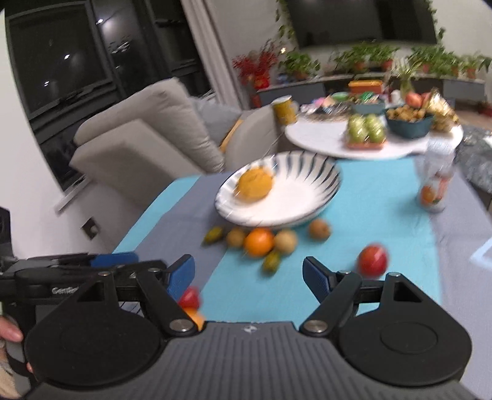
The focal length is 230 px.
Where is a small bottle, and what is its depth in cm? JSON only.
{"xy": [439, 154], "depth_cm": 19.2}
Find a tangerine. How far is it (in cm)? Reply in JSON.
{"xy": [258, 243], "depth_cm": 25.3}
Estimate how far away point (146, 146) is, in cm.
53.4
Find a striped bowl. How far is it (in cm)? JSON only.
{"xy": [308, 179], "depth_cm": 35.6}
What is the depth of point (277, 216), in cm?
31.0
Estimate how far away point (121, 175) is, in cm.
69.2
